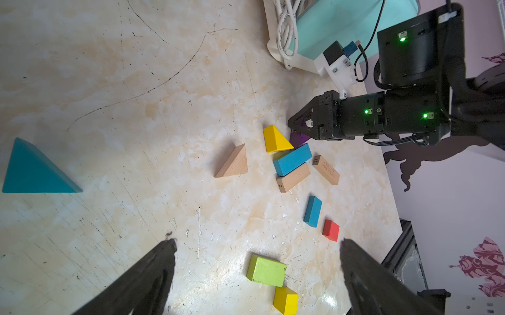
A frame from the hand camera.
Quick one: fingertip distance to the light blue block @ (284, 164)? No need to be exact. Reply in plain English.

That's about 0.23 m.

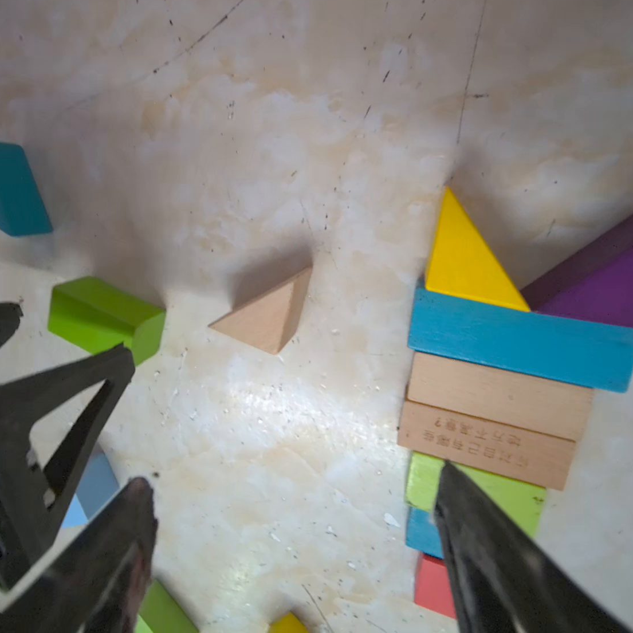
Quick one: fingertip distance to the purple block? No need to be exact. Reply in plain English.

That's about 0.14 m.

